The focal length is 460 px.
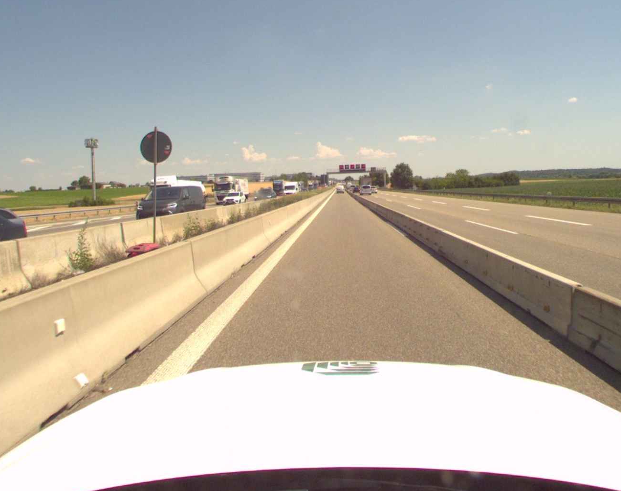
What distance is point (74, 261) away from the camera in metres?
9.03

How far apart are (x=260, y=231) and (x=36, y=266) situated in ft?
17.4

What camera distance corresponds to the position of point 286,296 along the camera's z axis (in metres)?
6.72

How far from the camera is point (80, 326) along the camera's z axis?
3.93 meters

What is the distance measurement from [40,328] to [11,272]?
4.94m

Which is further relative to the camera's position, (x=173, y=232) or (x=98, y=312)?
(x=173, y=232)

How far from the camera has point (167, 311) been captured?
17.7 feet

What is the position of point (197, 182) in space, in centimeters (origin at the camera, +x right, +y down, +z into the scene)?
(-1559, -872, 6468)

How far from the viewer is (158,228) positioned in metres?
13.5

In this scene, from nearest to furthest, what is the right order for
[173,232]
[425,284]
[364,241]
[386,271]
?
1. [425,284]
2. [386,271]
3. [364,241]
4. [173,232]

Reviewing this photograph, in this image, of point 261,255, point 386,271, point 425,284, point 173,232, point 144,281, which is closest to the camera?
point 144,281

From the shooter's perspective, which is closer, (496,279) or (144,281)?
(144,281)

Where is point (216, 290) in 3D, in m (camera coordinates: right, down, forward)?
(-1.40, 0.64, 7.19)

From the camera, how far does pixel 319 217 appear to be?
24254 millimetres

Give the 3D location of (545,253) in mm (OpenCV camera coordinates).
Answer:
(5227, 165, 10166)

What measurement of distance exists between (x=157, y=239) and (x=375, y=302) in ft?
28.2

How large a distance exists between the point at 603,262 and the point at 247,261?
7.02 meters

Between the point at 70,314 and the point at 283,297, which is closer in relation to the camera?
the point at 70,314

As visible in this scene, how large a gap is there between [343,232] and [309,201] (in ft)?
55.3

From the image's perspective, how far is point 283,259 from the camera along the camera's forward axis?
10.1m

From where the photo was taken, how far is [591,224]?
1701cm

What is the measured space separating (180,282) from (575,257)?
7876 mm

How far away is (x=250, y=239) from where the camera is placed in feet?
36.0
